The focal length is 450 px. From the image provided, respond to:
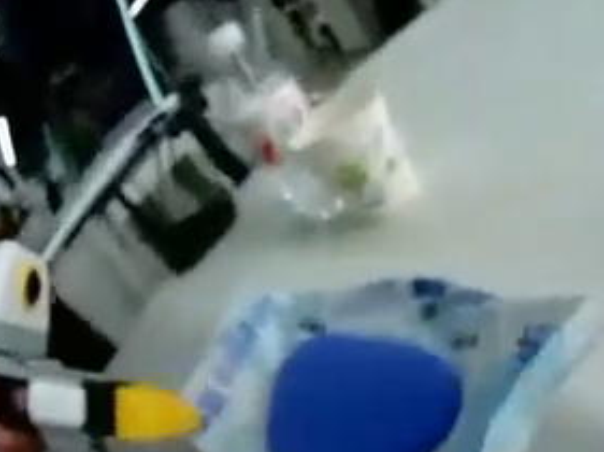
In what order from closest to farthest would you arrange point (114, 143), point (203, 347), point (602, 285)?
point (602, 285) → point (203, 347) → point (114, 143)

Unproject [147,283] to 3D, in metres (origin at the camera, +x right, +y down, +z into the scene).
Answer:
(-0.656, 0.212, 1.815)

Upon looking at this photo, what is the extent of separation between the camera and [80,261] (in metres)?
1.662

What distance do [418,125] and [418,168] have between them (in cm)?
7.8

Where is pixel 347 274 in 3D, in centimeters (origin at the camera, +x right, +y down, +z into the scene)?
(3.1, 3.3, 30.8)

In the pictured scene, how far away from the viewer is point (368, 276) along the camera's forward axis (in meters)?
0.291

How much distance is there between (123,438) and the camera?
0.680ft

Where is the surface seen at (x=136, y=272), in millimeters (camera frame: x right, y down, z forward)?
(-695, 166, 1794)

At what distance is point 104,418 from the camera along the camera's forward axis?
0.207m

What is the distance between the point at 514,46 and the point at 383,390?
1.381ft

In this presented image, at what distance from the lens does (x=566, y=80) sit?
0.322 meters

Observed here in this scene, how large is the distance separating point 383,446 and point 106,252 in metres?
1.775

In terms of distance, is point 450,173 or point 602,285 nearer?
point 602,285

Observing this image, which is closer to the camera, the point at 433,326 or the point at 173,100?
the point at 433,326

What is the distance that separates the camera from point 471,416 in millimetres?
137

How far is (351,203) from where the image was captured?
324 millimetres

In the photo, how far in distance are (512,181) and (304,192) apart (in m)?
0.168

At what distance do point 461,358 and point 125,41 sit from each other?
53.6 centimetres

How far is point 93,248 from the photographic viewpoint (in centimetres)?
169.1

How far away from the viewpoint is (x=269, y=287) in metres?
0.363

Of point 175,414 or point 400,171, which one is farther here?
point 400,171

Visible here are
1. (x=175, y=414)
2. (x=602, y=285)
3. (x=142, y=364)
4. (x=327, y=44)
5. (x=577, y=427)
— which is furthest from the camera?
(x=327, y=44)

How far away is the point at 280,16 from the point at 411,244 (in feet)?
14.586
